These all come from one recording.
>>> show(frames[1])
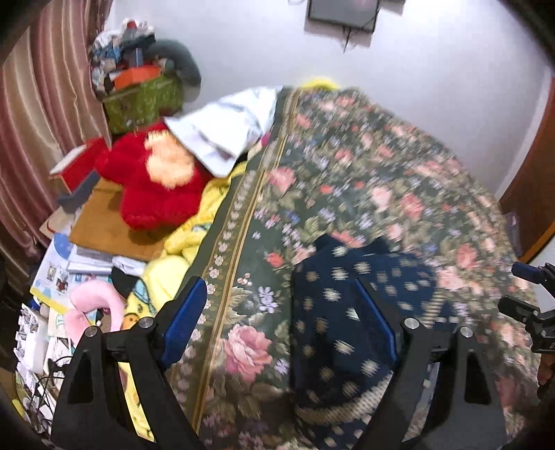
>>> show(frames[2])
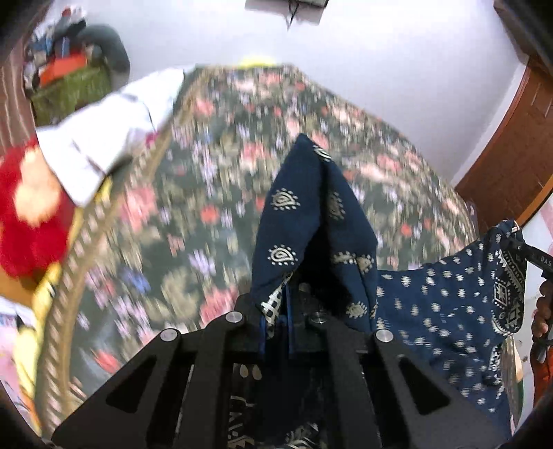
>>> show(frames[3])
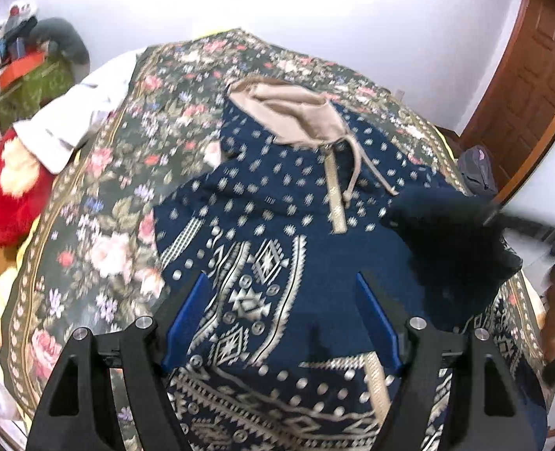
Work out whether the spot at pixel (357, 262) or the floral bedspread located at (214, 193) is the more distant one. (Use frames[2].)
The floral bedspread located at (214, 193)
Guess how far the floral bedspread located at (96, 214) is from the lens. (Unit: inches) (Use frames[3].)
9.1 in
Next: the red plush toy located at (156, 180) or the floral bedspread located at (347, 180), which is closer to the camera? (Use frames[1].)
The red plush toy
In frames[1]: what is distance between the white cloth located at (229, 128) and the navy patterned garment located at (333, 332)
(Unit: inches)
18.6 in
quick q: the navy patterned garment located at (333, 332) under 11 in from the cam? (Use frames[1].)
Yep
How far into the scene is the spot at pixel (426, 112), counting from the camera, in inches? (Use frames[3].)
62.7 in
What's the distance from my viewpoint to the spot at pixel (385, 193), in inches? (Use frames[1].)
14.1 in
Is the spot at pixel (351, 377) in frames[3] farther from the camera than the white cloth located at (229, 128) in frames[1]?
Nope
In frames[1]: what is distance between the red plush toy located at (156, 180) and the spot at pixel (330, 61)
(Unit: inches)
51.5 in
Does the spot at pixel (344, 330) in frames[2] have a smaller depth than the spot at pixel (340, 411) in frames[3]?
Yep
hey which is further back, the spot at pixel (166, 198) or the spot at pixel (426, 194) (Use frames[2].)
The spot at pixel (426, 194)
